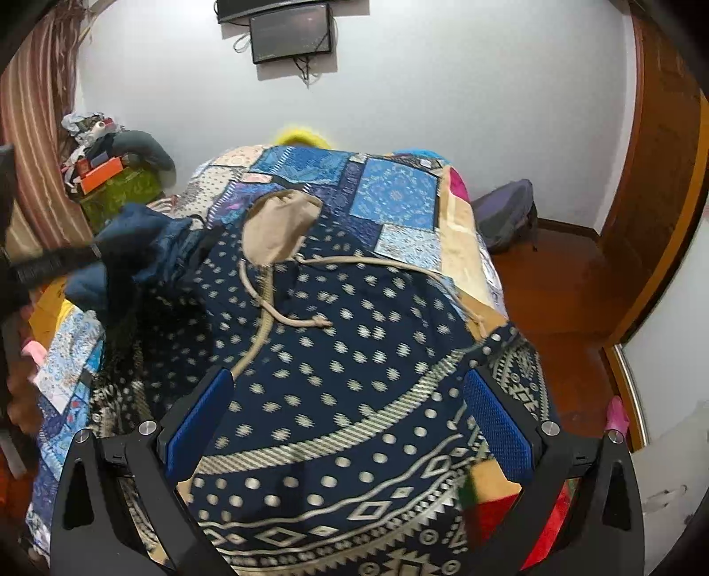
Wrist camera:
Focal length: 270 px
Operator: From the camera, how far is the large navy hooded jacket at (337, 368) in centimeters? Say it as you would aloud.
Robot: twenty-four centimetres
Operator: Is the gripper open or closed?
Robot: Wide open
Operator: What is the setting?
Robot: A bedroom
Operator: What is the Euclidean distance between the spot at (167, 306) and the spot at (512, 270) in centimeters? Say it as you would aloud.
Robot: one hundred thirty-nine centimetres
Operator: Distance of the tan-lined hood at (279, 226) from the lens in centimeters? Say it as you would aloud.
Robot: thirty-five centimetres
Operator: How far back from the patchwork quilt at (399, 195) is the grey bag at (510, 217) along the optical axis in centimeters? Say it as you would aloud.
Robot: fifty-two centimetres
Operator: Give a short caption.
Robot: Patterned garment spread out before a gripper
